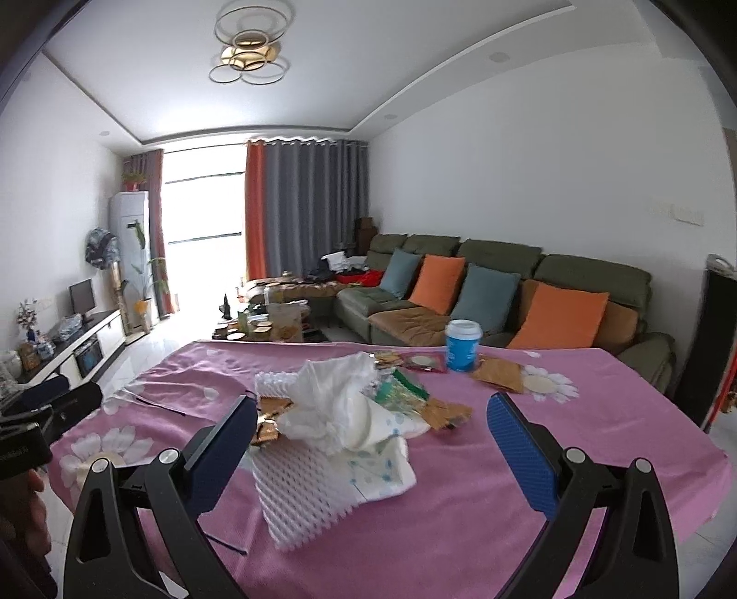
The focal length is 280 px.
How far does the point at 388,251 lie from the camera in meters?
2.888

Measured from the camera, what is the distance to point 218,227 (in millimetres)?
3447

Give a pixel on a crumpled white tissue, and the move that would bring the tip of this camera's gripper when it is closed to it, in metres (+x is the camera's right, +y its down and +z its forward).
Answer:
[336,406], offset (-0.032, 0.040, 0.115)

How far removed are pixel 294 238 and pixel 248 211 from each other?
0.739 m

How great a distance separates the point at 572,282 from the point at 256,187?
11.907 feet

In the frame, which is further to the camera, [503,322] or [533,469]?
[503,322]

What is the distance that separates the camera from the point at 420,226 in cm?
279.5

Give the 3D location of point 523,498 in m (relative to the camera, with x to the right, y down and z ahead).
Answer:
(0.143, 0.167, 0.198)

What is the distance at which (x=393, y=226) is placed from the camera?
3340 mm

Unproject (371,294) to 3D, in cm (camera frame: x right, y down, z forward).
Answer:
(-0.1, -20.4, 230.1)

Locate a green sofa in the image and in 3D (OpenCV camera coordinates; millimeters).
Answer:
[503, 255], at (855, -417, 1665)

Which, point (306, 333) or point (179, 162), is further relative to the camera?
point (179, 162)

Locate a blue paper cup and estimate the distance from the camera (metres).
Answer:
[462, 347], 0.440 metres

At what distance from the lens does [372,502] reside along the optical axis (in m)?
0.214

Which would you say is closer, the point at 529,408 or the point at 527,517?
the point at 527,517

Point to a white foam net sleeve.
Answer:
[300,498]

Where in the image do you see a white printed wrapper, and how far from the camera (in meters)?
(387, 466), 0.222 meters

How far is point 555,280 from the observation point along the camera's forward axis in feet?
4.256

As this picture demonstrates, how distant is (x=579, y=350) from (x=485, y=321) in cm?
103.5

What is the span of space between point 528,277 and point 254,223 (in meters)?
3.293

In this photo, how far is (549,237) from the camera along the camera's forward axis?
148.7cm

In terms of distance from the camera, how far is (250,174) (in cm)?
316.8
